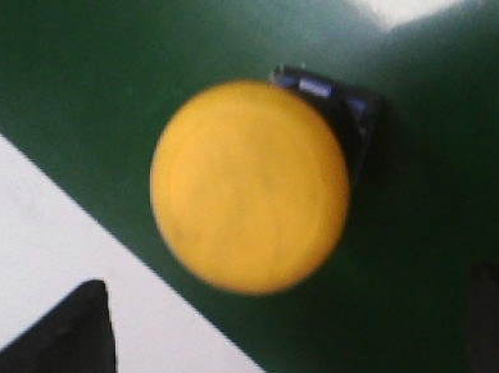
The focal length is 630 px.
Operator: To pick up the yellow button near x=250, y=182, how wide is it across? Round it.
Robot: 0.04 meters.
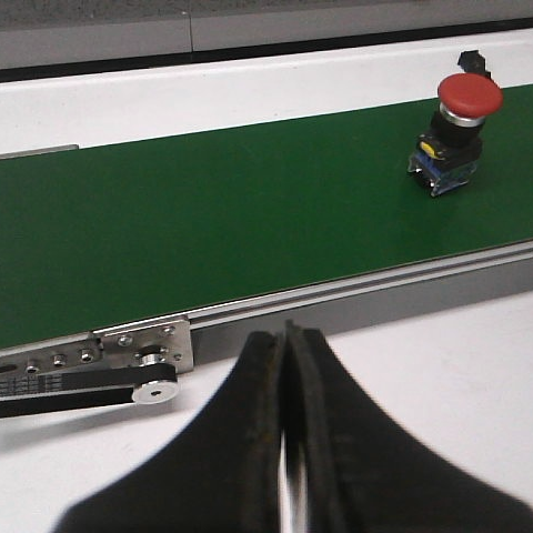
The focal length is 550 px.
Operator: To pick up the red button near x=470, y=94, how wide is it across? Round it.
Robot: 0.04 meters.
